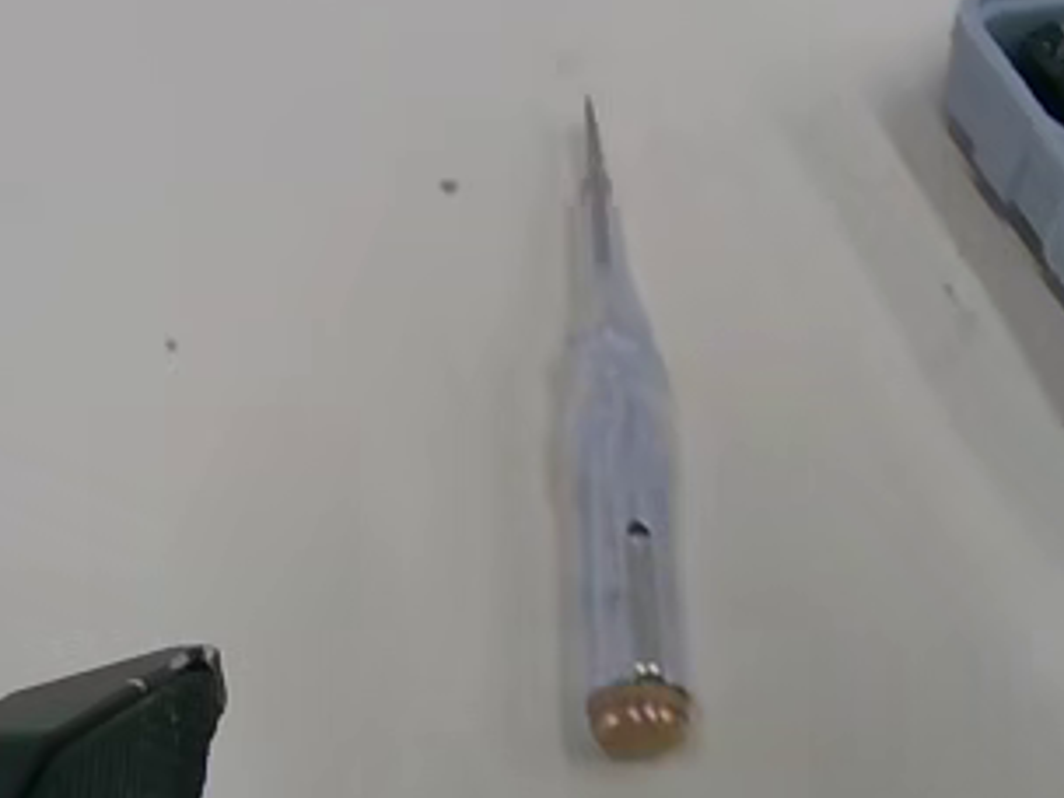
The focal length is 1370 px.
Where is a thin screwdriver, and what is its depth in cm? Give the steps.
Location: (621, 383)
Opposite edges: (569, 433), (670, 426)
Apparent span = sqrt((670 - 569)^2 + (433 - 426)^2) = 101 px
True span: about 1.6 cm
Distance = focal length * true span / apparent span = 1370 * 1.6 / 101 = 21.7 cm
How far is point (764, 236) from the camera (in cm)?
23.5
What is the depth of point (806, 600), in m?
0.195
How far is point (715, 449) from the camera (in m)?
0.209
